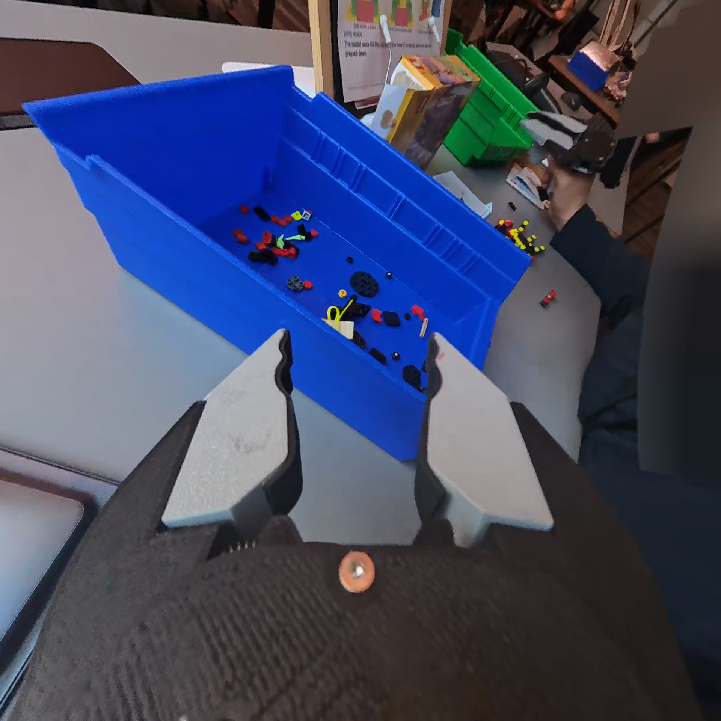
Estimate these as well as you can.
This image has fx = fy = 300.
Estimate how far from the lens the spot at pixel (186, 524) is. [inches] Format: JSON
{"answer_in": 2.4}
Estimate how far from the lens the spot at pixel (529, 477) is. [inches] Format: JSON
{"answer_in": 2.7}
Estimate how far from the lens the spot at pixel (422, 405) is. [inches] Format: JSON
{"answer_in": 6.4}
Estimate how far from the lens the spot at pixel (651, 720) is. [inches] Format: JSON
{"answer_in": 1.5}
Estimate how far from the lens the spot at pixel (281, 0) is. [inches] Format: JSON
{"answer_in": 95.4}
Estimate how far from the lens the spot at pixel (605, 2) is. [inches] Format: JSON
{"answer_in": 165.1}
